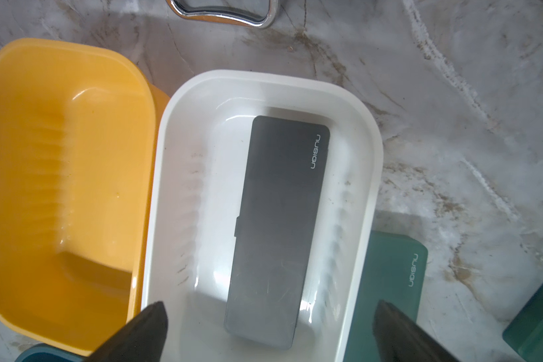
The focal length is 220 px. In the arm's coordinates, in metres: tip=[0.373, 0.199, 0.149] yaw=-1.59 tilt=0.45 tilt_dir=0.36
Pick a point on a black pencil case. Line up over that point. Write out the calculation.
Black pencil case: at (274, 224)
Where the gripper would land: (293, 243)
Gap right in the picture ≈ -0.017 m
Gap up in the picture ≈ 0.016 m
Picture right, in the arm's axes = (cos(yaw), sin(yaw)) = (cos(-1.59), sin(-1.59)) = (-0.019, -1.000)
Picture up, in the arm's axes = (-sin(yaw), cos(yaw)) = (1.000, -0.019)
Move = gap right × picture right + gap up × picture up = -0.017 × (-0.019, -1.000) + 0.016 × (1.000, -0.019) = (0.016, 0.017) m
New position = tip + move = (0.373, 0.199) + (0.016, 0.017) = (0.389, 0.216) m
Length of the move = √(0.016² + 0.017²) = 0.023 m
Lined up already (within 0.02 m)? 0.023 ≥ 0.02, so no
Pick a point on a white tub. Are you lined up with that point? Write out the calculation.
White tub: at (370, 128)
Where the gripper would land: (293, 243)
Gap right in the picture ≈ 0.053 m
Gap up in the picture ≈ 0.085 m
Picture right, in the arm's axes = (cos(yaw), sin(yaw)) = (cos(-1.59), sin(-1.59)) = (-0.019, -1.000)
Picture up, in the arm's axes = (-sin(yaw), cos(yaw)) = (1.000, -0.019)
Move = gap right × picture right + gap up × picture up = 0.053 × (-0.019, -1.000) + 0.085 × (1.000, -0.019) = (0.084, -0.055) m
New position = tip + move = (0.373, 0.199) + (0.084, -0.055) = (0.457, 0.144) m
Length of the move = √(0.084² + (-0.055)²) = 0.100 m
Lined up (within 0.02 m)? 0.100 ≥ 0.02, so no
